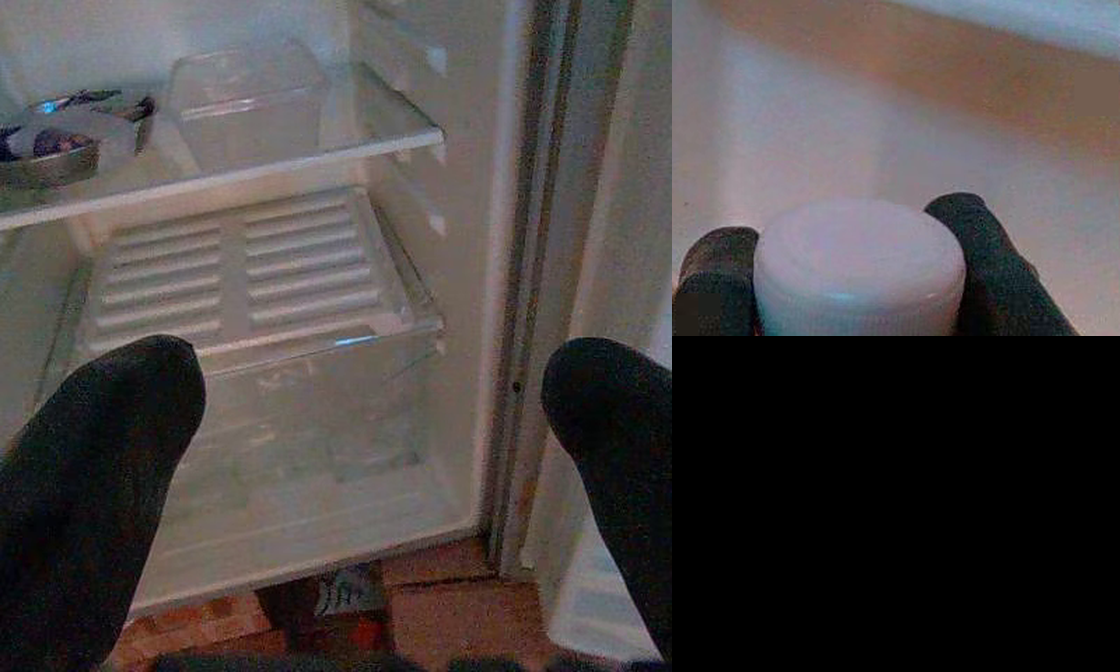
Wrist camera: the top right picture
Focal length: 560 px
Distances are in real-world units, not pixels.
Q1. Compute the norm of the vector from the point at (896, 305) to the point at (730, 275). Reply in plain English.
A1. The point at (896, 305) and the point at (730, 275) are 2.4 cm apart.

Q2. How far is the point at (799, 71) to the point at (835, 209)? Reply in plain English.
A2. The segment joining the point at (799, 71) and the point at (835, 209) has a length of 21.8 cm.

Q3. Estimate depth: the point at (1019, 316). Reply in plain English.
A3. The camera sees the point at (1019, 316) at a depth of 6.8 cm.

Q4. Farther one, the point at (799, 71) or the point at (896, 305)? Reply in plain English.
A4. Of the pair the point at (799, 71) and the point at (896, 305), the one farther out is the point at (799, 71).

Q5. What is the distance between the camera and the point at (835, 209)? Reply in plain English.
A5. The photo places the point at (835, 209) at a depth of 8.2 cm.

Q6. Report the depth value at the point at (719, 53). Reply in plain English.
A6. From where the picture was taken, the point at (719, 53) is about 30.3 cm away.

